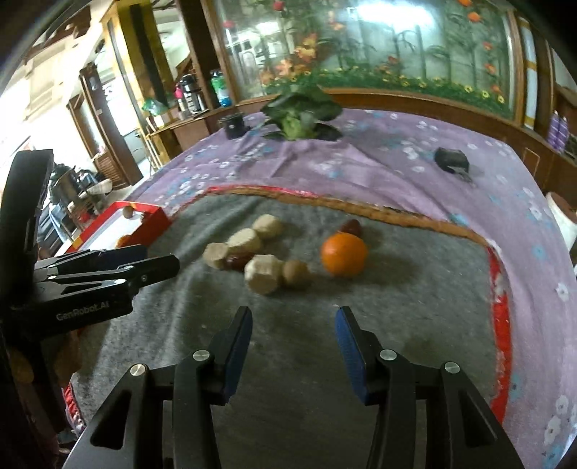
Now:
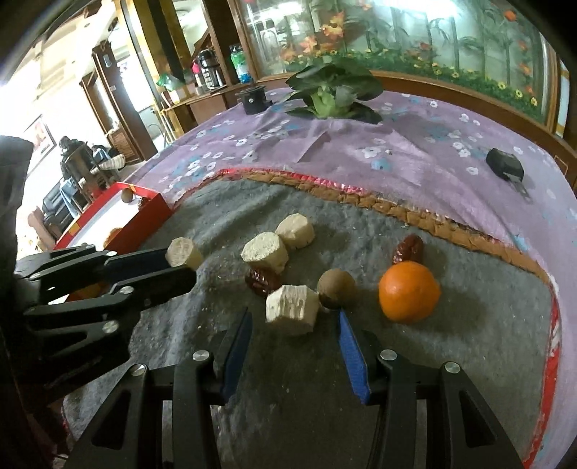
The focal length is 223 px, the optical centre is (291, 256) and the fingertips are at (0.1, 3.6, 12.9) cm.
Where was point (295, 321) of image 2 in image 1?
[264, 275]
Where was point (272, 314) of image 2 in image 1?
[249, 273]
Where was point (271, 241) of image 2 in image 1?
[248, 233]
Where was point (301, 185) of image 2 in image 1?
[271, 194]
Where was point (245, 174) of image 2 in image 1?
[228, 190]
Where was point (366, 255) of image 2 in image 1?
[318, 238]
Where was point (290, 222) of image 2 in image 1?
[262, 220]
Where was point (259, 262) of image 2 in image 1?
[239, 248]
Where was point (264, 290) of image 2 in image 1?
[244, 265]
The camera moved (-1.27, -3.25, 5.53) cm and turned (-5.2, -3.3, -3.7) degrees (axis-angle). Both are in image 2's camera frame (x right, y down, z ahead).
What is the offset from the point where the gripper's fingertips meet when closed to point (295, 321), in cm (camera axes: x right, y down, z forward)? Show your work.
Match in image 1: (264, 275)
Lens distortion: small
Corrected for the turn = (264, 275) rotated by (5.2, 3.3, 3.7) degrees = (277, 253)
Shift in y = 253 - 321 = -68 px
Pixels from centre = 253 - 256 = -3 px
Depth = (focal length * move down - pixels from centre * move ahead) / shift = (223 * (-3.25) - (-3) * 5.53) / (-68) = (-724.75 - (-16.59)) / (-68) = -708.16 / (-68) = 10.4 cm
Right of the camera = (x - centre x) * depth / focal length = (295 - 291) * 10.4 / 223 = 0.2 cm
Down from the camera = (y - centre y) * depth / focal length = (321 - 256) * 10.4 / 223 = 3.0 cm
Offset = (right, down, depth) - fingertips = (0.2, 3.0, 10.4) - (0.1, 3.6, 12.9) = (0.1, -0.6, -2.5) cm
Between the fingers? maybe
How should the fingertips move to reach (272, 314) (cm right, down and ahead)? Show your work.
Match in image 1: (249, 273)
Lens distortion: small
Corrected for the turn = (249, 273) rotated by (5.2, 3.3, 3.7) degrees = (262, 250)
Shift in y = 250 - 314 = -64 px
Pixels from centre = 250 - 256 = -6 px
Depth = (focal length * move down - pixels from centre * move ahead) / shift = (223 * (-3.25) - (-6) * 5.53) / (-64) = (-724.75 - (-33.18)) / (-64) = -691.57 / (-64) = 10.8 cm
Right of the camera = (x - centre x) * depth / focal length = (272 - 291) * 10.8 / 223 = -0.9 cm
Down from the camera = (y - centre y) * depth / focal length = (314 - 256) * 10.8 / 223 = 2.8 cm
Offset = (right, down, depth) - fingertips = (-0.9, 2.8, 10.8) - (0.1, 3.6, 12.9) = (-1.0, -0.8, -2.1) cm
Between the fingers? maybe
